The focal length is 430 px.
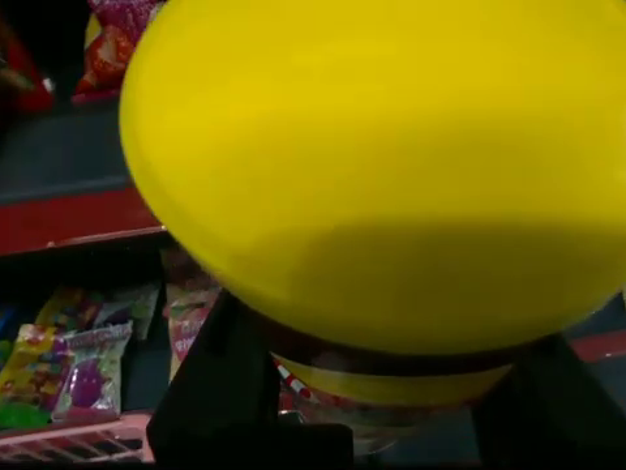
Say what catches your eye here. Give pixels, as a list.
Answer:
- pink cart (34, 448)
- yellow lid (412, 170)

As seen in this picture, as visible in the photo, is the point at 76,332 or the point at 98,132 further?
the point at 76,332

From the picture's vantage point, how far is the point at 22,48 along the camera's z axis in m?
0.488

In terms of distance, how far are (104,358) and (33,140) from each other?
39.0cm

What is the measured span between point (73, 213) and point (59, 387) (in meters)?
0.484

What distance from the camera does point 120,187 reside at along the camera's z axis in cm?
34.6

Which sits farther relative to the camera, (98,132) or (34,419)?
(34,419)

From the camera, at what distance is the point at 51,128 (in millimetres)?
443

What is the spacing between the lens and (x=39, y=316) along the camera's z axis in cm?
79.0

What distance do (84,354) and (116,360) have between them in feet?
0.214

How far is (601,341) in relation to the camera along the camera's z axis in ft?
2.099

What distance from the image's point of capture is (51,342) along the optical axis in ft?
2.463

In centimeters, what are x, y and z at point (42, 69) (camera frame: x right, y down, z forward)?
(-31.0, -19.0, 50.0)

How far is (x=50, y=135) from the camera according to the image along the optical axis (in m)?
0.434

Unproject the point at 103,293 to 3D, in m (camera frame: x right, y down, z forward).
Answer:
(-0.395, 0.112, 0.815)

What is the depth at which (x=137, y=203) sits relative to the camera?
349mm

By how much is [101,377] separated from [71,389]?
0.188ft
